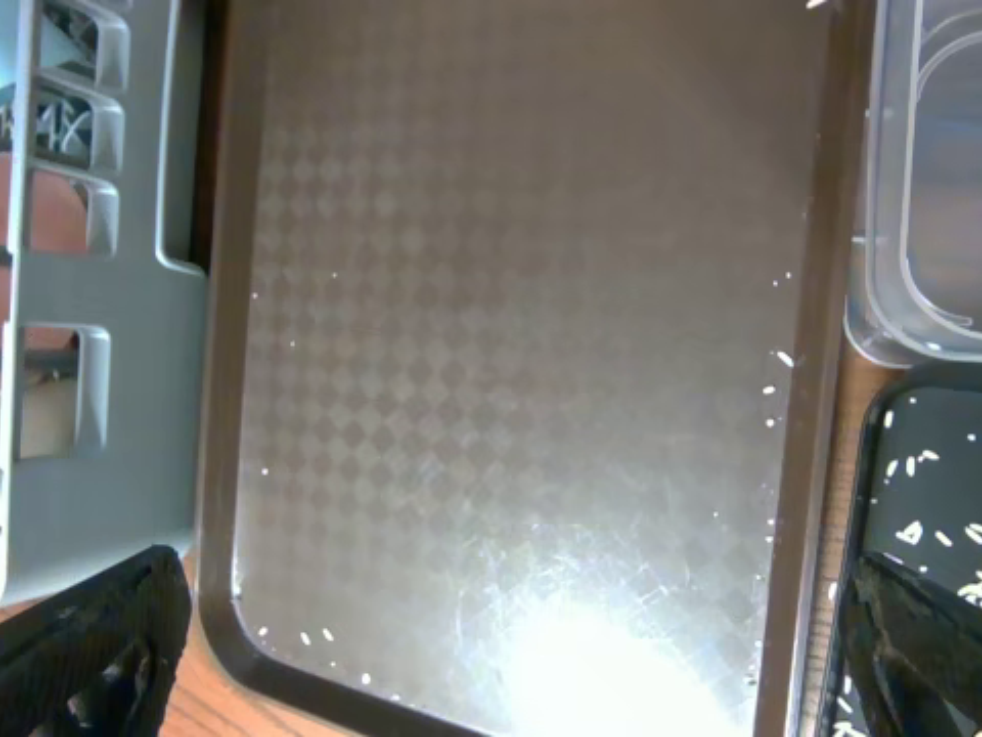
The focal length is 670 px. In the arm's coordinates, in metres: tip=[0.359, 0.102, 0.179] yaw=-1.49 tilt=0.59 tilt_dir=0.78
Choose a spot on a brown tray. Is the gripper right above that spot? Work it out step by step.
Brown tray: pixel (526, 256)
Spot straight below the gripper: (690, 460)
Offset right in the image ≈ -0.071 m
Offset up in the image ≈ 0.085 m
Image right, in the arm's axes = (cos(yaw), sin(yaw)) = (cos(-1.49), sin(-1.49)) = (0.081, -0.997)
Image up, in the arm's axes = (-sin(yaw), cos(yaw)) = (0.997, 0.081)
Move = offset right * image right + offset up * image up = -0.071 * (0.081, -0.997) + 0.085 * (0.997, 0.081) = (0.079, 0.078) m
Goal = tip + move = (0.359, 0.102) + (0.079, 0.078) = (0.438, 0.180) m
Distance to move = sqrt(0.079^2 + 0.078^2) = 0.111 m
Lined up (within 0.02 m)? 0.111 >= 0.02, so no
